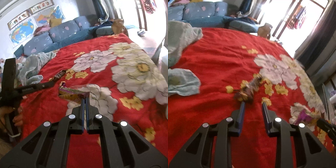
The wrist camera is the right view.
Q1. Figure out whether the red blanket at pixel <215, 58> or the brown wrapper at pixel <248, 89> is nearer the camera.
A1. The brown wrapper, by the look of it.

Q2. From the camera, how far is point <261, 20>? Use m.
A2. Approximately 1.966 m.

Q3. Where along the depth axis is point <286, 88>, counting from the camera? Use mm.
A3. Roughly 204 mm from the viewpoint.

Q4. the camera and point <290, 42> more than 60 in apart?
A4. Yes

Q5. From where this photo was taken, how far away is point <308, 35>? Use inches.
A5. It's 49.4 in away.

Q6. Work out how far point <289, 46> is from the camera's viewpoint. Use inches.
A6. Close to 86.2 in.

